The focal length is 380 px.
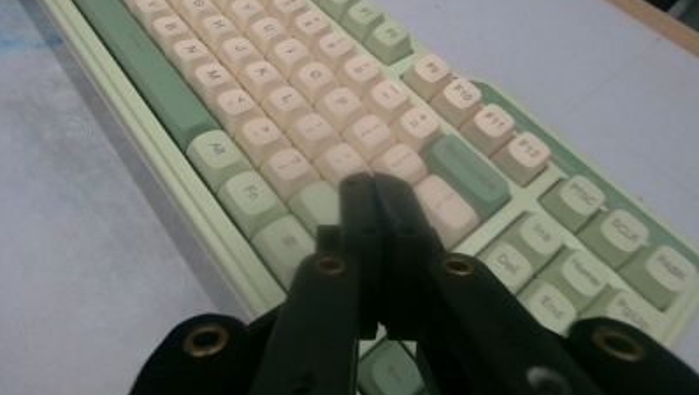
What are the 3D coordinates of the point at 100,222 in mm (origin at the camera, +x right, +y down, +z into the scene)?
(-100, 10, 150)

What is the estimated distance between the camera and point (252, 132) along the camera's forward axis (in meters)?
0.149

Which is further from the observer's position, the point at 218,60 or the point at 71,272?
the point at 218,60

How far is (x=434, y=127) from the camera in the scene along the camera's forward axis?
161 mm

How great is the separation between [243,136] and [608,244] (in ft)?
0.477

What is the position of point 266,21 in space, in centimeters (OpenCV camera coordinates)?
(-4.1, -8.6, 18.4)

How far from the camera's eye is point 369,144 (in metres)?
0.156

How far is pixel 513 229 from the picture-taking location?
0.147m

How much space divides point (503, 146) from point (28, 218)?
0.195 metres

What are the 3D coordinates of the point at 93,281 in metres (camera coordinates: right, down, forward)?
(-0.094, 0.031, 0.138)

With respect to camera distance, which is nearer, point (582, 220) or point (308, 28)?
point (582, 220)

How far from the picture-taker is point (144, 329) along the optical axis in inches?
5.24

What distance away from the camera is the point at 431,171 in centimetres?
15.7

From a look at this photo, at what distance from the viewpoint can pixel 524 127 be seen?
0.178 meters

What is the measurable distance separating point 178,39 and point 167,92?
33mm

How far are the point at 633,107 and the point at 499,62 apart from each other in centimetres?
9.3

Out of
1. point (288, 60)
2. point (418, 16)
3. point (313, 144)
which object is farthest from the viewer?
point (418, 16)

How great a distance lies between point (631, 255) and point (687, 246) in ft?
0.114

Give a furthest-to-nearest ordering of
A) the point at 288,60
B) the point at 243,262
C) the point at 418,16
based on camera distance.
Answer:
the point at 418,16 > the point at 288,60 > the point at 243,262

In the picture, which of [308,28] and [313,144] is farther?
[308,28]

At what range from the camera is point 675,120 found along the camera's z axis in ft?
0.841

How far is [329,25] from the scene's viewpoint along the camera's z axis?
18.7 cm

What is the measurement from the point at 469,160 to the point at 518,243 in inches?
1.46
